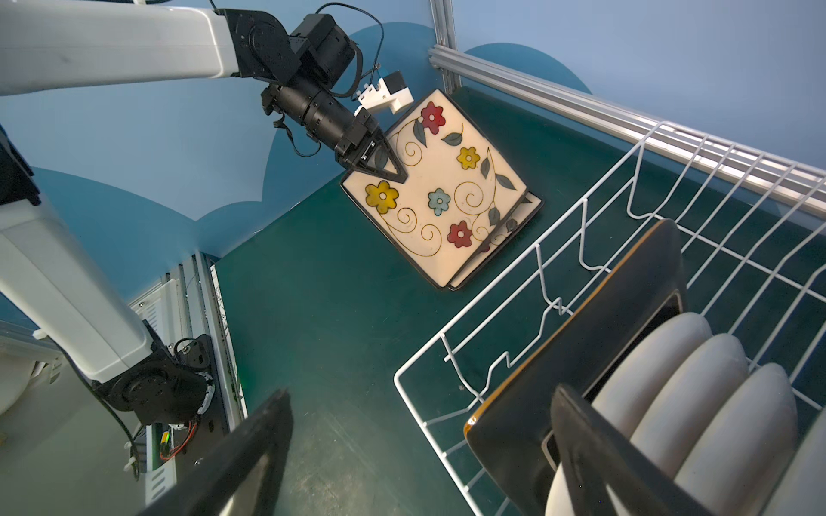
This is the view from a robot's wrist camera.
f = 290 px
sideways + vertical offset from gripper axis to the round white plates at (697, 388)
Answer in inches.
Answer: Right by 6.6 inches, down by 2.5 inches
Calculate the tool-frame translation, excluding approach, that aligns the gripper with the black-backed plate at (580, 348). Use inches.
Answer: Right by 4.1 inches, down by 2.0 inches
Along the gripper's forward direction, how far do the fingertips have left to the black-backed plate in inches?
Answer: Roughly 2.6 inches
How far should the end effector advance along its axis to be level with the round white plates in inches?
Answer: Roughly 2.0 inches
